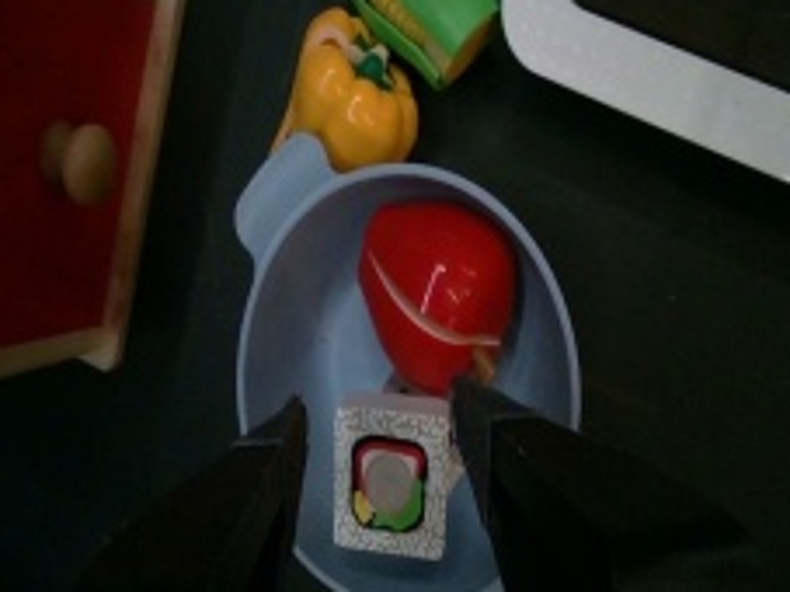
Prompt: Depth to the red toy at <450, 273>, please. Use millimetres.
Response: 190 mm

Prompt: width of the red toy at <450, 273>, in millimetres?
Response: 53 mm

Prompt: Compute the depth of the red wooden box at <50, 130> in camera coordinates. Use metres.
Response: 0.218 m

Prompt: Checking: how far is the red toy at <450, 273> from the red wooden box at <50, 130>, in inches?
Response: 6.5 in

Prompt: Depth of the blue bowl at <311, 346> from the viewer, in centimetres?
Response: 24.0 cm

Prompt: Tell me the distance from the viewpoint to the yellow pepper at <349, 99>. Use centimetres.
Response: 20.9 cm

